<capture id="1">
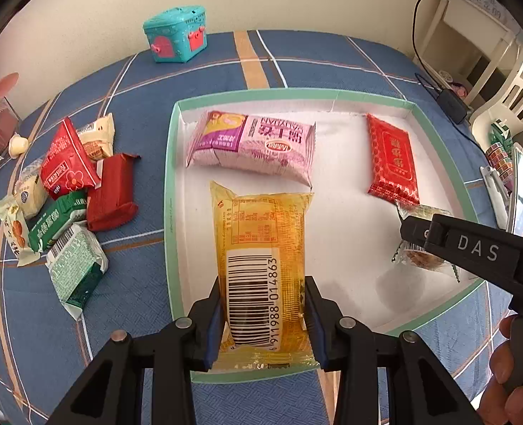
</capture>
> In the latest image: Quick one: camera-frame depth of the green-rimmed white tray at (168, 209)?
0.142 meters.
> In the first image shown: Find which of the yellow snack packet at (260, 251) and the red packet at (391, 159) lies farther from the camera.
The red packet.
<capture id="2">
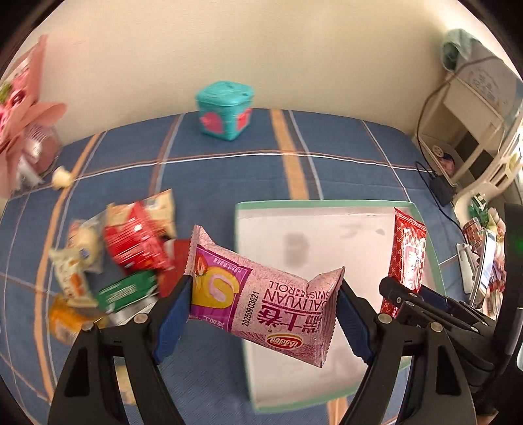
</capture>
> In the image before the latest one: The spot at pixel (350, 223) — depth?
0.169 meters.
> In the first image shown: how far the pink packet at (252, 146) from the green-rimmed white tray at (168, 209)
0.074 meters.
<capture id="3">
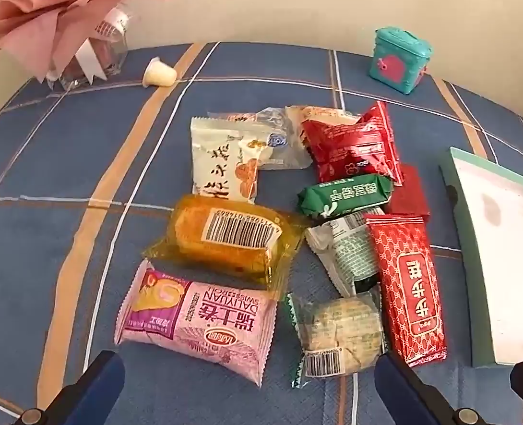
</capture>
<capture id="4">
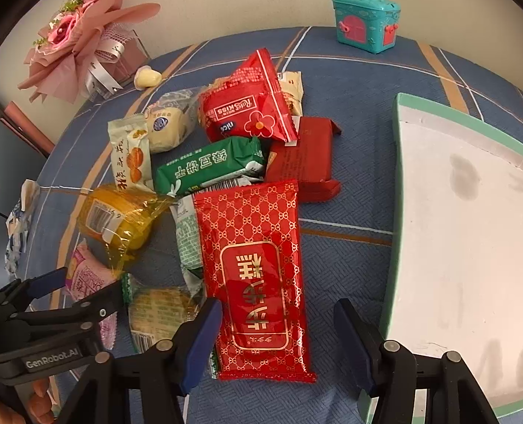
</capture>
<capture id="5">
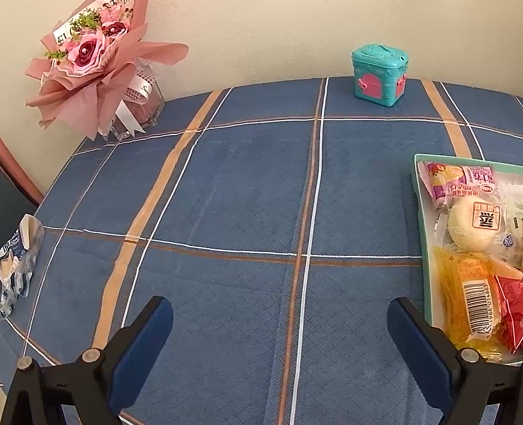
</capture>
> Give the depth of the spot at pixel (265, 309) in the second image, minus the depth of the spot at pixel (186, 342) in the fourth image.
0.020 meters.
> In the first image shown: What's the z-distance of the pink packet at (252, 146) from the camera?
0.152 meters.
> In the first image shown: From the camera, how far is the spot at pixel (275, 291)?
0.091 meters.
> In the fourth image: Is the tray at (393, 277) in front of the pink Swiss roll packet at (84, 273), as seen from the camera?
Yes.
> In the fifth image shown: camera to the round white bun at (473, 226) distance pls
0.185 meters.
